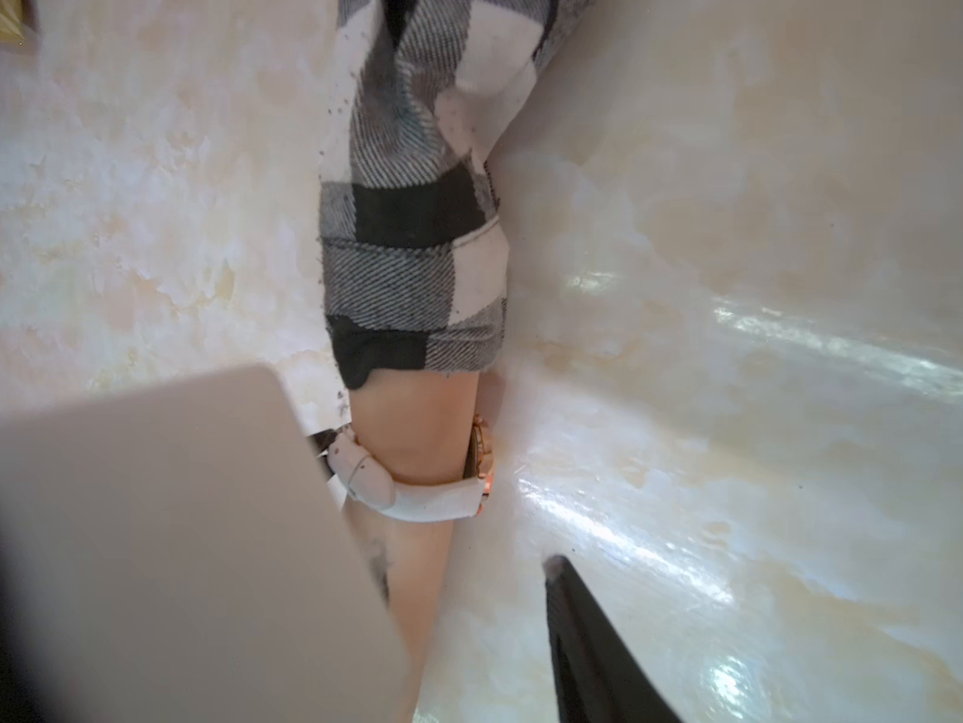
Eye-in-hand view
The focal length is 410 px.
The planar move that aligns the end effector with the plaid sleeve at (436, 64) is 0.5 cm to the left and 10.2 cm up.
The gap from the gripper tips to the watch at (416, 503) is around 3.1 cm.
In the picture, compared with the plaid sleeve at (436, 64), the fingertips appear lower.
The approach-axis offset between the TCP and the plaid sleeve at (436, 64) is 4.3 cm.
